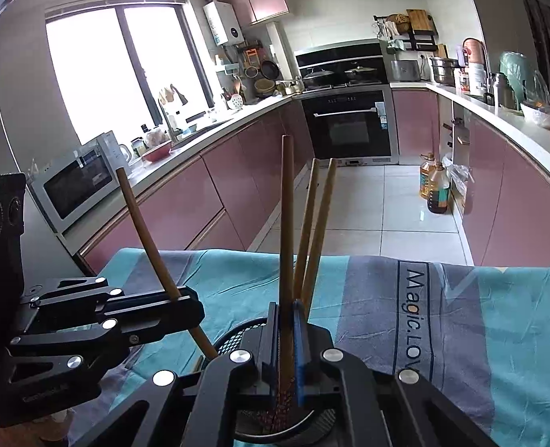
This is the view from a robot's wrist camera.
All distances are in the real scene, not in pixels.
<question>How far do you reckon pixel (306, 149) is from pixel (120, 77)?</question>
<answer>1.75m</answer>
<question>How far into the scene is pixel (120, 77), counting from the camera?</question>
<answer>1.22m</answer>
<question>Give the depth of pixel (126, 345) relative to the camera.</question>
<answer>0.08m</answer>
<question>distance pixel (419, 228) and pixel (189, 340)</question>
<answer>1.44m</answer>
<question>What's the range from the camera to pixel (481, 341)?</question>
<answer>0.15m</answer>
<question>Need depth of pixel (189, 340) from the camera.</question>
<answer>0.27m</answer>
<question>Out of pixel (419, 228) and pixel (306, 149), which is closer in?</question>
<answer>pixel (419, 228)</answer>
